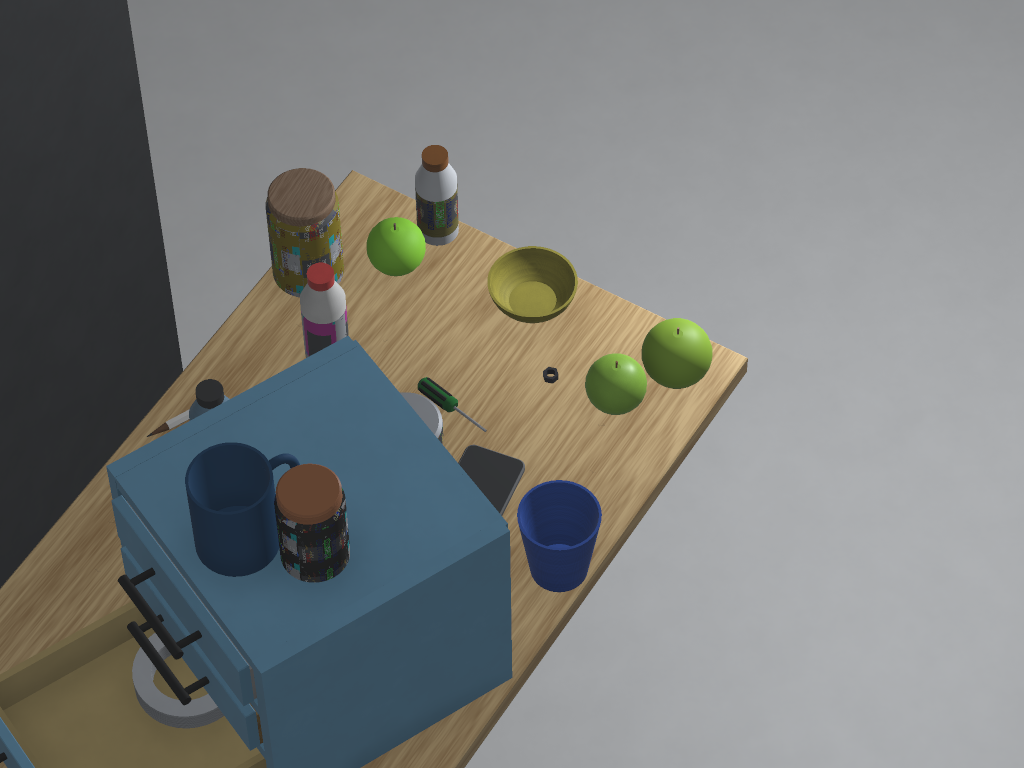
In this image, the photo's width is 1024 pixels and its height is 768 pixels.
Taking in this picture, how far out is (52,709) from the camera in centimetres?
334.3

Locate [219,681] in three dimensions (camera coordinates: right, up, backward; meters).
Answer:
(-0.289, -0.294, -3.186)

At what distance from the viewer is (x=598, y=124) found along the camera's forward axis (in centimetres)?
490.4

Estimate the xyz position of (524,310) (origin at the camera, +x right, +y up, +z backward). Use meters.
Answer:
(0.014, 0.084, -3.669)

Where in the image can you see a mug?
(234,507)

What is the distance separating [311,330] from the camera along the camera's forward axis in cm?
357.1

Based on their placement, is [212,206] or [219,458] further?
[212,206]

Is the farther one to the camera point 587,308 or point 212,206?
point 212,206

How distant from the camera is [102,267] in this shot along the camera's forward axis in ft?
13.35

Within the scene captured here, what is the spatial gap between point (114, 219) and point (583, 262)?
3.039ft

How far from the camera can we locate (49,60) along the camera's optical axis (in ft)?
12.22

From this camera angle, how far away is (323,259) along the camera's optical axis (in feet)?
11.92

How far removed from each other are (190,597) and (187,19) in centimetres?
206.0

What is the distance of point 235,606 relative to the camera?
10.213ft

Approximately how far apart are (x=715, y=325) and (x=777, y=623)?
51.3 cm

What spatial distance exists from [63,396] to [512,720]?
0.73 meters

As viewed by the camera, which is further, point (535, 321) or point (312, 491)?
point (535, 321)

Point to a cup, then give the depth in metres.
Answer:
(559,533), 3.467 metres

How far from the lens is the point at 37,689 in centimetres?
335.4
